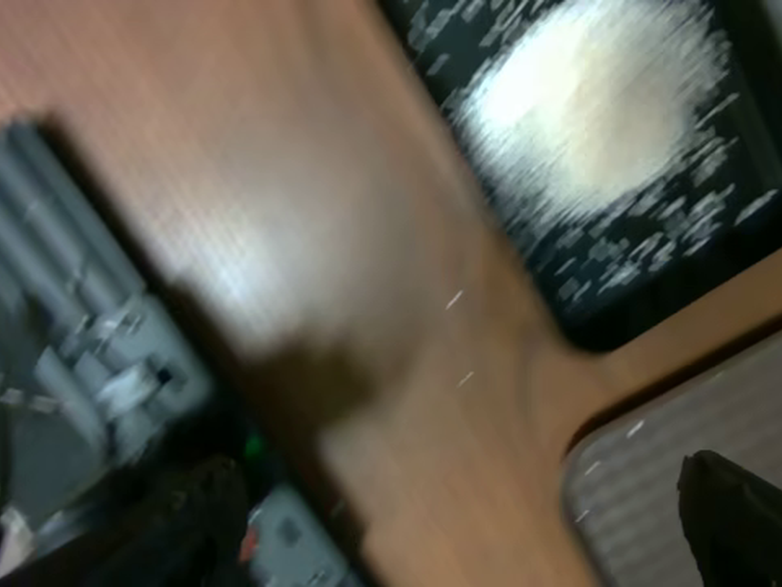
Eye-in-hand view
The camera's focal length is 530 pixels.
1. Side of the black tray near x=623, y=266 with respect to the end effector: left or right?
Right.
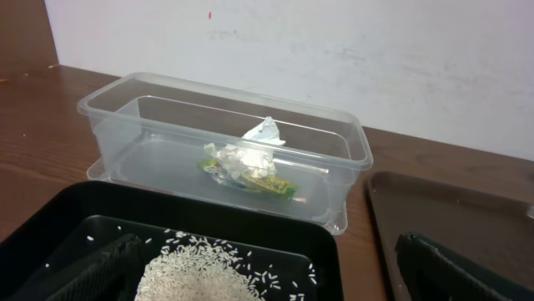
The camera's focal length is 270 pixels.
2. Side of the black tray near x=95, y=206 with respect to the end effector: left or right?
Left.
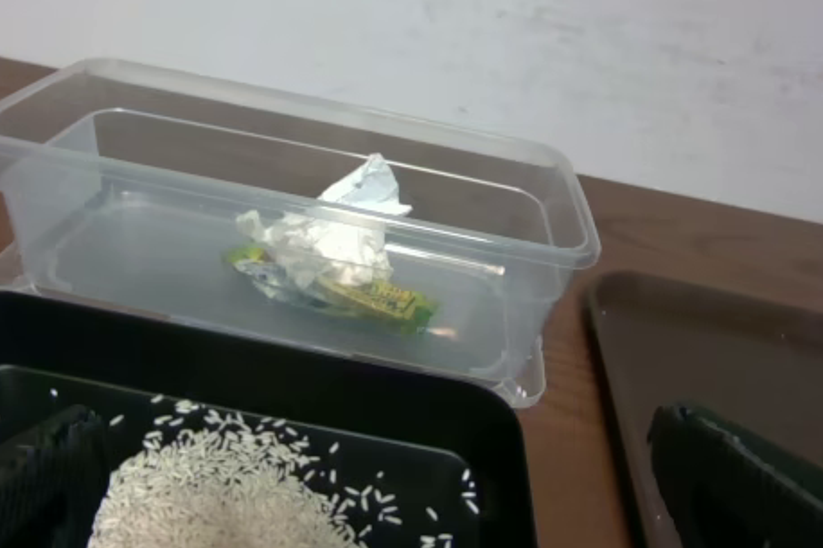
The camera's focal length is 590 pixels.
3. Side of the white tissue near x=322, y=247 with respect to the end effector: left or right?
Left.
